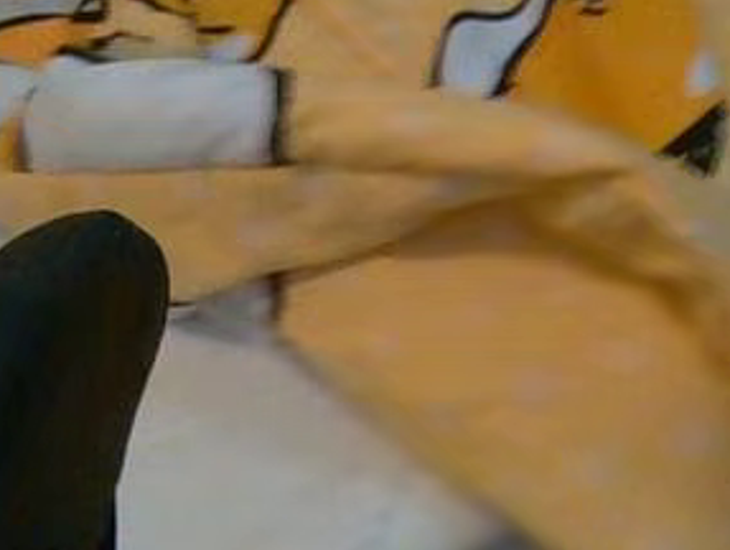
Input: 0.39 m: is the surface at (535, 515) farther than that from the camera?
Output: nope
